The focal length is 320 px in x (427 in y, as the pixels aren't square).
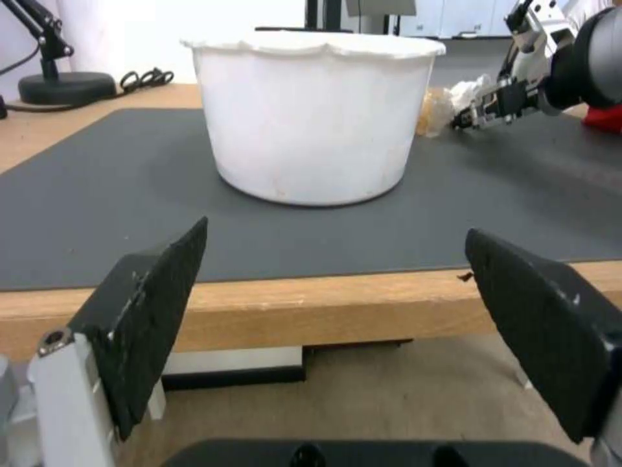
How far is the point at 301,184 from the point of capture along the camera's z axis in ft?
0.796

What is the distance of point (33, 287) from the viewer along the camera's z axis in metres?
0.177

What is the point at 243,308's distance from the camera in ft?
0.576

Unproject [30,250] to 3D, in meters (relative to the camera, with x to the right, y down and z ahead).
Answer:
(-0.181, 0.009, 0.203)

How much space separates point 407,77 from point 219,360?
1.012 meters

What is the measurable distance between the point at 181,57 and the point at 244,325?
0.708m

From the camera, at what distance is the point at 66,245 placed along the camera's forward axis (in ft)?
0.683

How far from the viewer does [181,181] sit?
0.950 ft

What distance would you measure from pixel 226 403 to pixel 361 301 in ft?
3.205

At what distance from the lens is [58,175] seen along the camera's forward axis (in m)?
0.293

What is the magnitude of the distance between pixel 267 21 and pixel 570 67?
0.604 meters

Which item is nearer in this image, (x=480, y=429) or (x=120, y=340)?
(x=120, y=340)

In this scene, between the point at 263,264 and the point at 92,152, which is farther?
the point at 92,152

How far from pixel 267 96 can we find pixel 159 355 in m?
0.157

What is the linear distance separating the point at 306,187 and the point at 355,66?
7.5 centimetres

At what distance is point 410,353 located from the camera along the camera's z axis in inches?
46.94

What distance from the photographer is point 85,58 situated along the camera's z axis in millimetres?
720

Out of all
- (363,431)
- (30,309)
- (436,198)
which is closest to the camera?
(30,309)

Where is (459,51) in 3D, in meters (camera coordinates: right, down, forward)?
(1.339, -1.195, 2.768)

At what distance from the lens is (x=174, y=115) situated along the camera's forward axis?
47.6cm

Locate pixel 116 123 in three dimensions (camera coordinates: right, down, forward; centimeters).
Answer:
(-26.6, -11.3, 43.5)

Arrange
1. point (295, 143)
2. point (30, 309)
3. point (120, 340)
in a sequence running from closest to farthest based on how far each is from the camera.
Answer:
1. point (120, 340)
2. point (30, 309)
3. point (295, 143)

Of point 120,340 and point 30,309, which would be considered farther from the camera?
point 30,309
